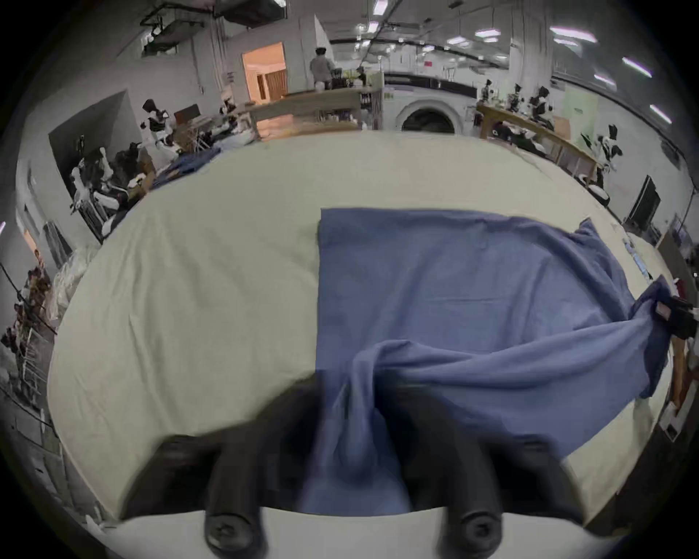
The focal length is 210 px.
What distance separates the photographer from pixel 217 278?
230 mm

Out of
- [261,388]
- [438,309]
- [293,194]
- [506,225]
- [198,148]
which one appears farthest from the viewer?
[198,148]

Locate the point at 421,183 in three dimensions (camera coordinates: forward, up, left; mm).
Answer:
(361, 188, -138)

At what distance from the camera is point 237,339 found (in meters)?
0.181

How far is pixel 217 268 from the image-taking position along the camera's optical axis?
0.788 feet

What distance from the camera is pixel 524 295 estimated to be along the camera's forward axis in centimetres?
18.0

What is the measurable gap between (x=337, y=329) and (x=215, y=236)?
0.257 meters

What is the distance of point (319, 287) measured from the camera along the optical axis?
0.697ft

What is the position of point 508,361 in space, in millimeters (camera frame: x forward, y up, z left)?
(108, -56, -108)

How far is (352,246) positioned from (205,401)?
0.227m

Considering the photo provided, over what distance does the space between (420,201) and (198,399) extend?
39.8 cm

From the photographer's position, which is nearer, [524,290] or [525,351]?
[525,351]

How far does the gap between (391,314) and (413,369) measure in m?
0.071

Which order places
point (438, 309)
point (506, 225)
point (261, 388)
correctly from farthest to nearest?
point (506, 225) > point (438, 309) > point (261, 388)

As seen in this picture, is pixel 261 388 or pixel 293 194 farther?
pixel 293 194

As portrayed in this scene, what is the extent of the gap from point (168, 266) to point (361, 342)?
0.320 metres

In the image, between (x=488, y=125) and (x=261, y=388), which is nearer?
(x=261, y=388)

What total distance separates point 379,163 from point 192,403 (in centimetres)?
53.1

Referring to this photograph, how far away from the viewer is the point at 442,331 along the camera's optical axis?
0.170 metres

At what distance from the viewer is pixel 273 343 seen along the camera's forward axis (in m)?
0.179

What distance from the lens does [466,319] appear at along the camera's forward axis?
17.3 centimetres

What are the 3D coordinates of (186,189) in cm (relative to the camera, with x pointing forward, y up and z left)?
(45.1, 26.9, 48.4)

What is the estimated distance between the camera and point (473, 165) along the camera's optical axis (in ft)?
1.465
